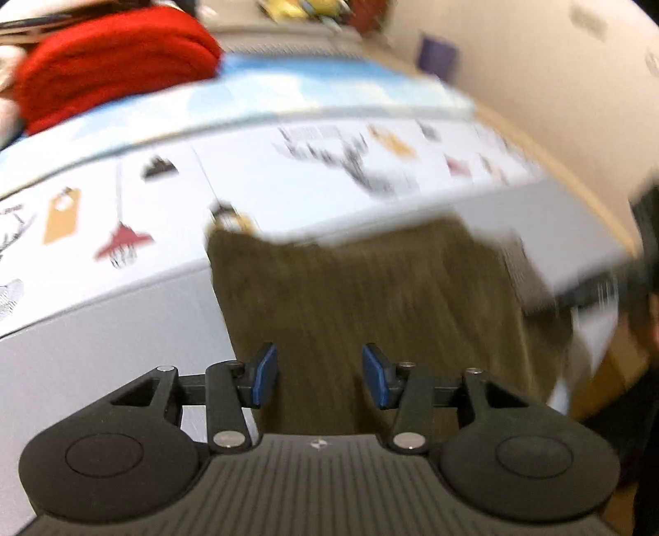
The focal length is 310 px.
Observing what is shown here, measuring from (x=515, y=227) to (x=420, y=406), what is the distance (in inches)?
21.46

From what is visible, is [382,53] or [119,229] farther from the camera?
[382,53]

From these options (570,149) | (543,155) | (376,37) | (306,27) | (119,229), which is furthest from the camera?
(376,37)

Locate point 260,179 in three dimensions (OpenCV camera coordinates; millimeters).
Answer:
(-91, -142, 435)

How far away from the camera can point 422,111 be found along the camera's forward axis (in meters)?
0.80

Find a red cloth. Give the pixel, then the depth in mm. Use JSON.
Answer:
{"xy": [115, 58], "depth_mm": 470}

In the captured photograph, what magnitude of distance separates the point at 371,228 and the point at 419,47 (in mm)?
1384

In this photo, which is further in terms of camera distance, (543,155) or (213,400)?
(543,155)

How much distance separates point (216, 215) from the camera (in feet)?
1.22

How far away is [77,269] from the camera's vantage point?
27.7 cm

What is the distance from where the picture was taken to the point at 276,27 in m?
1.02

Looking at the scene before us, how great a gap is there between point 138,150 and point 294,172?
0.977 ft

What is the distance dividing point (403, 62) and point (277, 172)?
4.507 feet

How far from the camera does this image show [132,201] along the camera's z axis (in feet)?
1.19

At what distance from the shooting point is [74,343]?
0.22 metres

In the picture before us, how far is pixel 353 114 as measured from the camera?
0.68m

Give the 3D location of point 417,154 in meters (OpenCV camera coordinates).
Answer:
(0.200, -0.252, 0.587)

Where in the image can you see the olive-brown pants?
[371, 297]

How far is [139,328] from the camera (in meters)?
0.25
